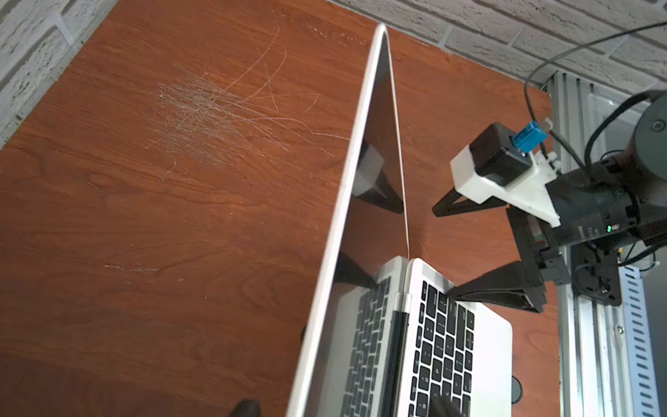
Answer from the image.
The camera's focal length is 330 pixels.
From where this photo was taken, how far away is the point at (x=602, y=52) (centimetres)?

Relative to the camera, the point at (x=602, y=52) sits at a depth of 57.4 centimetres.

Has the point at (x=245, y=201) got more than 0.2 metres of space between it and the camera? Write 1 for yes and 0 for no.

1

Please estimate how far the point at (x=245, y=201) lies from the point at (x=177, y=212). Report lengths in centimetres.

The point at (x=245, y=201) and the point at (x=177, y=212) are 7.7 centimetres apart.

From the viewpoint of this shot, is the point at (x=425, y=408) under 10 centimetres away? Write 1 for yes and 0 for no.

0

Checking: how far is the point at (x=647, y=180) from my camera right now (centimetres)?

In this image, the depth of the point at (x=647, y=180) is roughly 20.1 centimetres.

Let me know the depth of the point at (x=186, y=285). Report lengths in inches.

The estimated depth of the point at (x=186, y=285) from the camera is 14.3 inches.

